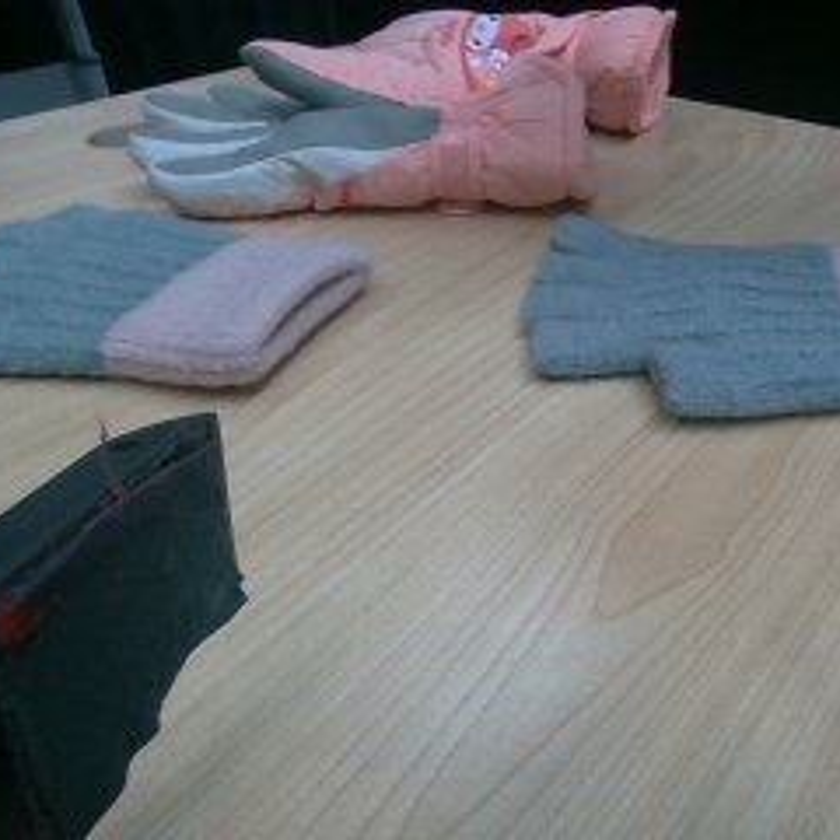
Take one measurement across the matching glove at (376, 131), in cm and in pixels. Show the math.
Real size ~ 20.2 cm
Endpoints: (138, 131), (586, 131)
Size in the image = 586 - 138 = 448 px
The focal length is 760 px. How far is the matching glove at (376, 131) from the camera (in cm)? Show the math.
Depth = focal length * real size / size in the image = 760 * 20.2 / 448 = 34.3 cm
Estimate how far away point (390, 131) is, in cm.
31.6
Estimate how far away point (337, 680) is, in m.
0.148
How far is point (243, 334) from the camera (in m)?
0.219
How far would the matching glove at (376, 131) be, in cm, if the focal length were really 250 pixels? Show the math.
Depth = focal length * real size / size in the image = 250 * 20.2 / 448 = 11.3 cm
